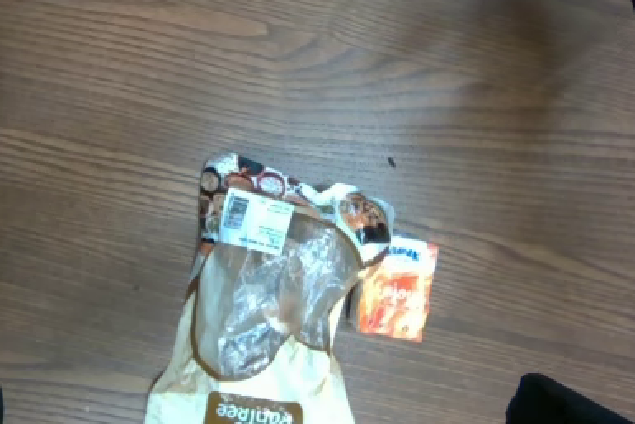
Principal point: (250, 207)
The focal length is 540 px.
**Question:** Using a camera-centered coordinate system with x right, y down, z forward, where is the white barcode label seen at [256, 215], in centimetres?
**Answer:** (0.4, 0.5, 37.9)

